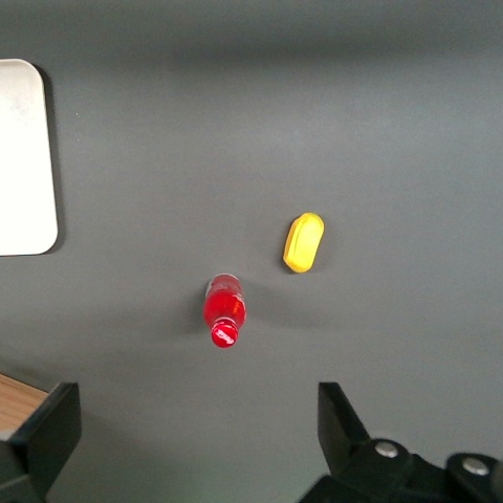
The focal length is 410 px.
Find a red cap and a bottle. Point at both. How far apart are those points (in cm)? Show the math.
Red cap: at (225, 330), depth ≈ 41.6 cm
Bottle: at (225, 304), depth ≈ 47.3 cm
Difference in the image plane ≈ 2.0 cm
Depth difference = 47.3 - 41.6 = 5.7 cm
Total distance = √(difference in the image plane² + depth difference²) = √(2.0² + 5.7²) = 6.0 cm
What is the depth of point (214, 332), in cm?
41.6
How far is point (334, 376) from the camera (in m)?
0.623
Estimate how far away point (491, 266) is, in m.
0.599
